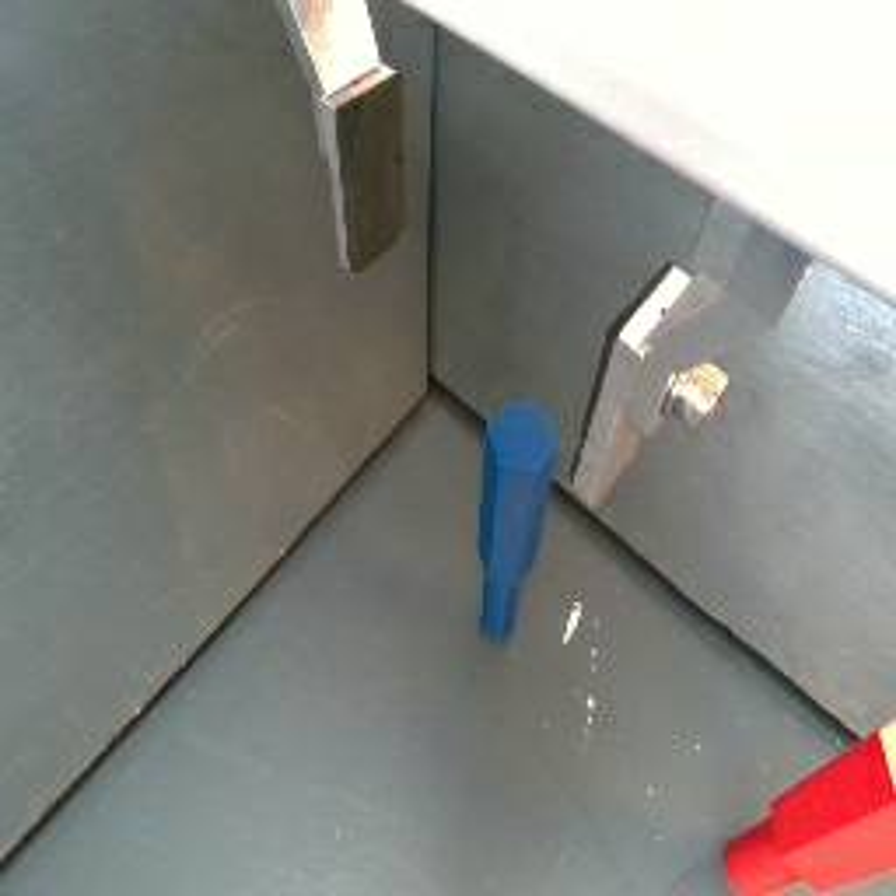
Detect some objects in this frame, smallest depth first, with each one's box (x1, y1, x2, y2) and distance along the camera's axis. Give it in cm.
red plastic peg: [724, 721, 896, 896]; 14.1 cm
blue hexagonal peg: [480, 402, 560, 640]; 16.9 cm

